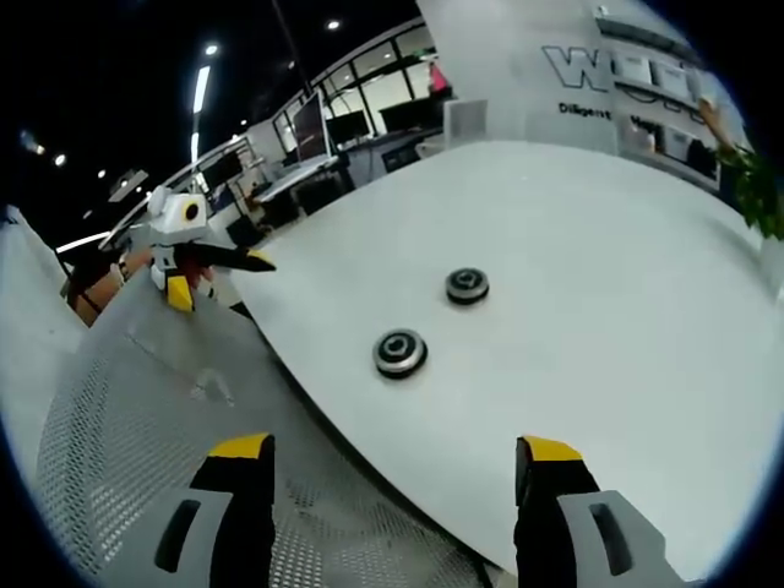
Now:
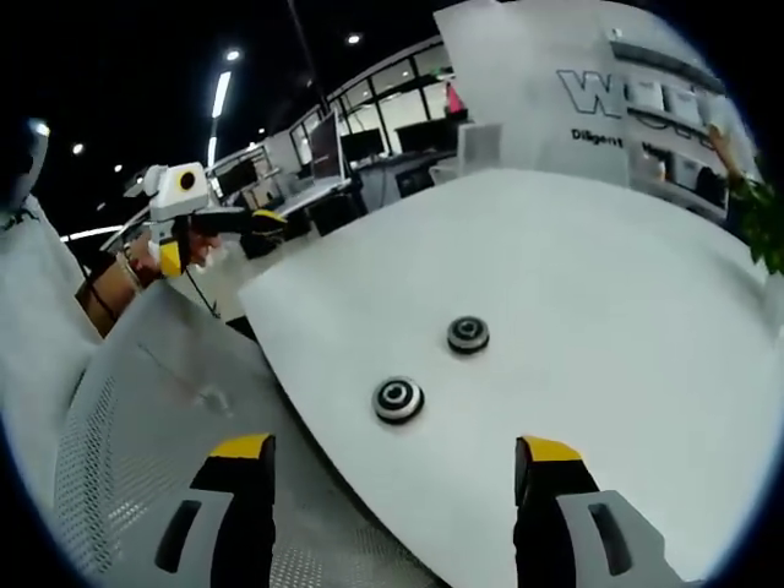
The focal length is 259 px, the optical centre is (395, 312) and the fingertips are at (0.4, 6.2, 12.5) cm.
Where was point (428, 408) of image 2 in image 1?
[430, 360]
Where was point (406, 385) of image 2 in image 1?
[407, 337]
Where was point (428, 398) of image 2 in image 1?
[430, 350]
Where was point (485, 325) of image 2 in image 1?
[484, 275]
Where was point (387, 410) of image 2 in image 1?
[389, 364]
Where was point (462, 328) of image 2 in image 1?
[460, 279]
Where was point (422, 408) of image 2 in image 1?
[425, 360]
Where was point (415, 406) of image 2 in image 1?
[418, 358]
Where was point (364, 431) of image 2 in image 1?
[366, 391]
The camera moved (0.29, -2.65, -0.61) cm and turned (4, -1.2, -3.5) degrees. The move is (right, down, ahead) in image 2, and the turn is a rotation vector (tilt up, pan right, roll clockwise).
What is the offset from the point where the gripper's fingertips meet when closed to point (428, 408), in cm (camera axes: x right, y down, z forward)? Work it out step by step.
Same point in image 1: (430, 360)
Lens distortion: too large to triangulate
Depth by eye: about 21.2 cm
Right of the camera: about 2.8 cm
Down from the camera: about 8.3 cm
From the fingertips = (right, down, depth) - fingertips = (2.8, 8.3, 21.2) - (0.4, 6.2, 12.5) = (2.4, 2.1, 8.7) cm
Is that point where the fingertips would close? no
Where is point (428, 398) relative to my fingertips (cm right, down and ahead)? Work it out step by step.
Same point in image 1: (430, 350)
Lens distortion: too large to triangulate
Depth by eye: about 22.0 cm
Right of the camera: about 2.9 cm
Down from the camera: about 7.7 cm
From the fingertips = (right, down, depth) - fingertips = (2.9, 7.7, 22.0) - (0.4, 6.2, 12.5) = (2.5, 1.5, 9.5) cm
Is that point where the fingertips would close? no
